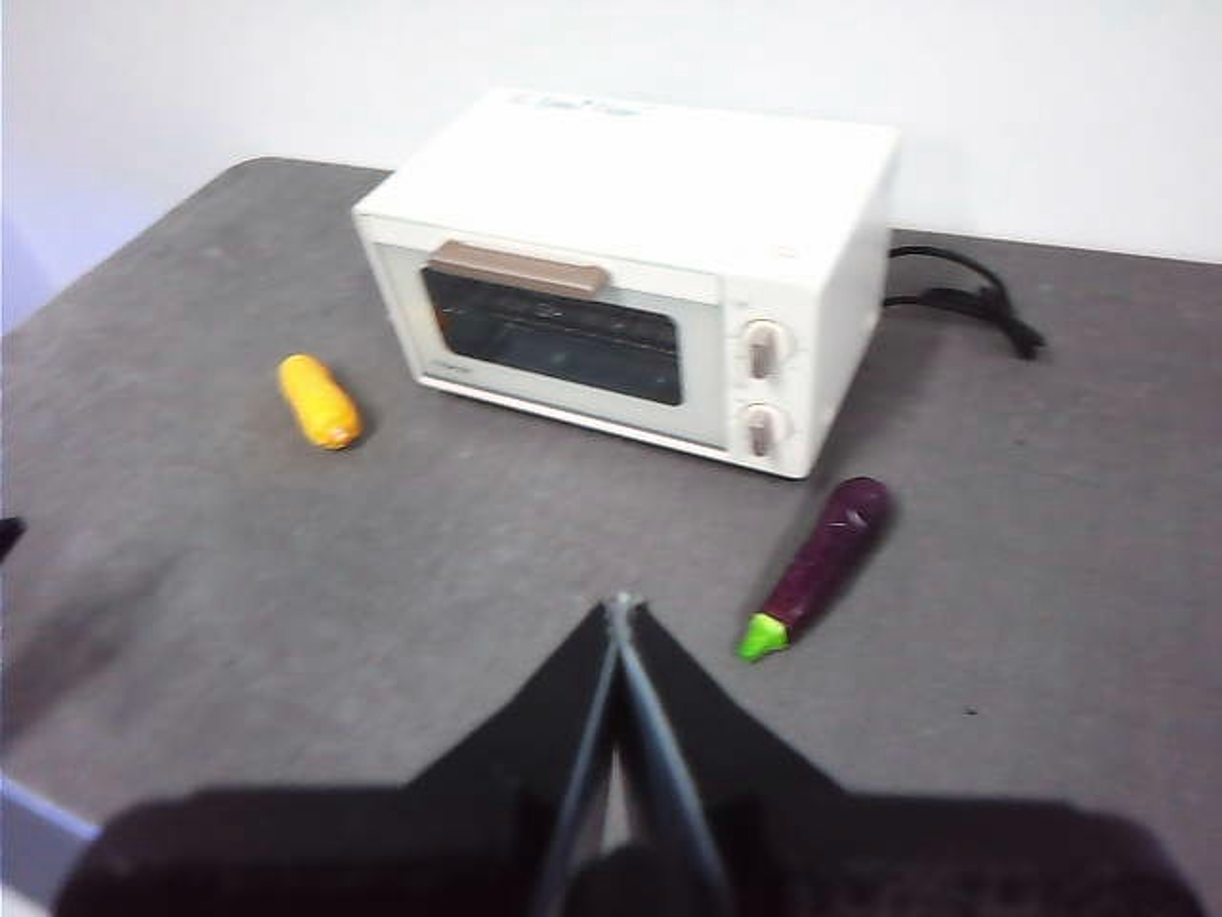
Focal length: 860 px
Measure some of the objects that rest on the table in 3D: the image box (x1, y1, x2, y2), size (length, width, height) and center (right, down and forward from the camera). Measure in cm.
- purple eggplant: [739, 478, 892, 661], [15.4, 3.7, 4.1], [14.5, 8.1, 59.2] cm

